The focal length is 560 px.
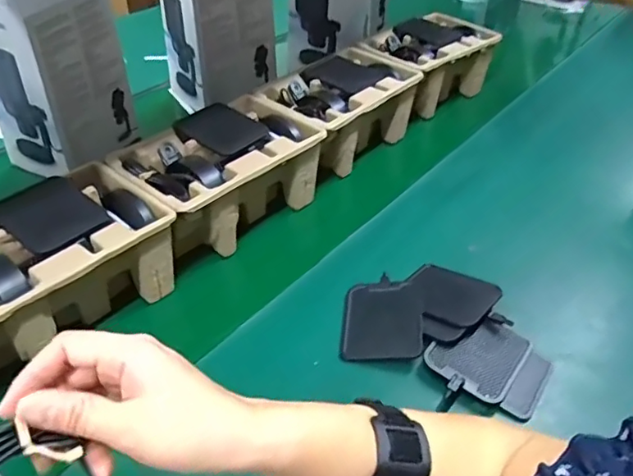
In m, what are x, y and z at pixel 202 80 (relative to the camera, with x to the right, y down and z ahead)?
(-0.183, -0.252, 0.888)

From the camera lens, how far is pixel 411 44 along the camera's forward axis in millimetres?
946

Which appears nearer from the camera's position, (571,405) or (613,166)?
(571,405)

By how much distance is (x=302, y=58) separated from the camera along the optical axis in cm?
106.0

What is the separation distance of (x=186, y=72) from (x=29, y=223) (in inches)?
18.33

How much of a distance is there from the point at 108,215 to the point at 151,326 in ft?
0.444

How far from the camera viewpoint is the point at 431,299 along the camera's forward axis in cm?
57.8

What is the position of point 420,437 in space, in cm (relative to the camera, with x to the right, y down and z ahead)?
(6.2, 11.9, 33.2)

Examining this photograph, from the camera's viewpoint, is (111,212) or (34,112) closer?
(111,212)

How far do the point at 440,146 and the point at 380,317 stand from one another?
0.533 metres

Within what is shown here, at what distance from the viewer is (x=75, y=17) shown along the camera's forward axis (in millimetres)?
687

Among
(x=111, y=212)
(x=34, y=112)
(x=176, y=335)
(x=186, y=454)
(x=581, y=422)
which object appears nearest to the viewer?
(x=186, y=454)

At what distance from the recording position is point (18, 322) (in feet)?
1.557

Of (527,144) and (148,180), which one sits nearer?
(148,180)

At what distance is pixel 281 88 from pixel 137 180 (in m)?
0.277

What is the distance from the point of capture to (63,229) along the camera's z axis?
536 millimetres

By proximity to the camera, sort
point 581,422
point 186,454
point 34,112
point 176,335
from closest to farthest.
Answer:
point 186,454
point 581,422
point 176,335
point 34,112

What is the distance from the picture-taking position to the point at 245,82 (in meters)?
0.931

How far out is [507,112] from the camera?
848 mm

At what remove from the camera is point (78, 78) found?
2.369ft

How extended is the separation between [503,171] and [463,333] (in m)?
0.377

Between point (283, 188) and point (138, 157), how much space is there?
0.617 ft

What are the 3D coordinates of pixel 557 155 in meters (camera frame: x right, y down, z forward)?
(0.373, -0.127, 0.858)
